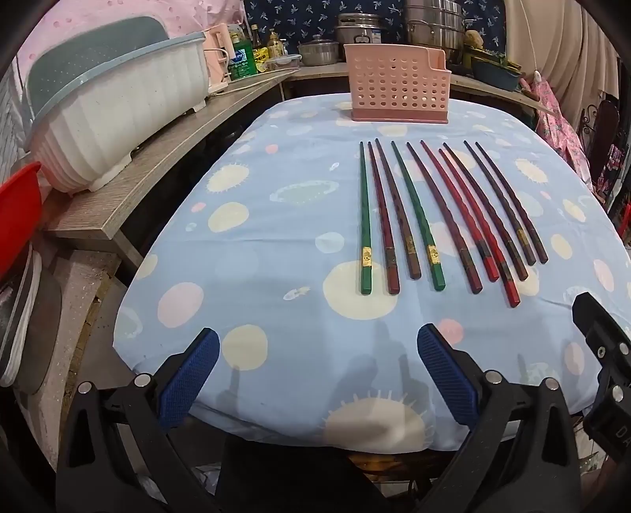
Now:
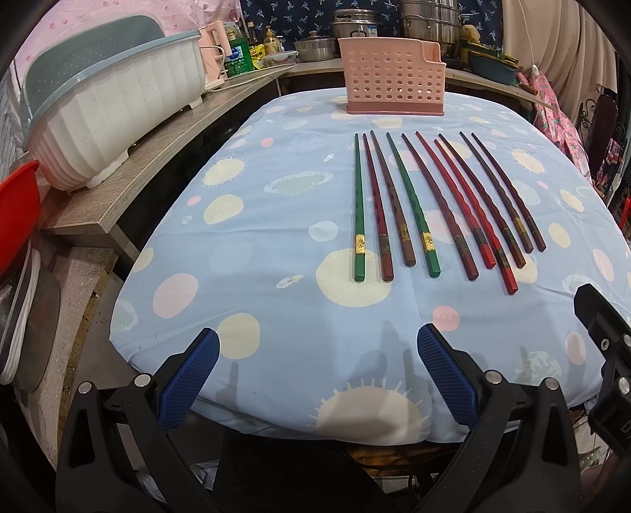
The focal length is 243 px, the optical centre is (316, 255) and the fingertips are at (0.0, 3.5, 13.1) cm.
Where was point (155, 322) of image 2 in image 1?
[160, 331]
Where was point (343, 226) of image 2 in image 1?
[349, 238]
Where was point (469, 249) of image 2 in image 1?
[473, 262]
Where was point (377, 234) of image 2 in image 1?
[383, 247]
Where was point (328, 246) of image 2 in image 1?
[334, 258]
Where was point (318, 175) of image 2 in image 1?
[323, 185]
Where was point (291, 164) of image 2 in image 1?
[296, 172]
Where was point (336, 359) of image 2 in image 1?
[342, 371]
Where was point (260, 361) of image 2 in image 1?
[263, 370]
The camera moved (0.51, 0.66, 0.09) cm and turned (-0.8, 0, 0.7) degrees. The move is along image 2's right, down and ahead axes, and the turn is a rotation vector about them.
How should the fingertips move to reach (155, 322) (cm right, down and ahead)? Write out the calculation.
In image 1: (160, 331)
Lens distortion: too large to triangulate
Estimated depth ≈ 16.7 cm
Right of the camera ≈ -13.7 cm
Down from the camera ≈ 5.7 cm
Offset = (right, down, depth) - fingertips = (-13.7, 5.7, 16.7) - (0.0, 3.5, 13.1) = (-13.7, 2.2, 3.6) cm
Between the fingers? no
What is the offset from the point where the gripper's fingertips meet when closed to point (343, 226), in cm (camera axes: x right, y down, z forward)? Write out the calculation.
In image 1: (349, 238)
Lens distortion: small
Without the rotation = (349, 238) rotated by (0.8, 0, -0.7) degrees = (349, 234)
Shift in y = 234 - 226 = 8 px, too small to triangulate
Estimated depth ≈ 20.5 cm
Right of the camera = (x - centre x) × depth / focal length = (343 - 316) × 20.5 / 243 = 2.3 cm
Down from the camera = (y - centre y) × depth / focal length = (226 - 255) × 20.5 / 243 = -2.4 cm
Offset = (right, down, depth) - fingertips = (2.3, -2.4, 20.5) - (0.0, 3.5, 13.1) = (2.3, -5.9, 7.4) cm
Between the fingers? no
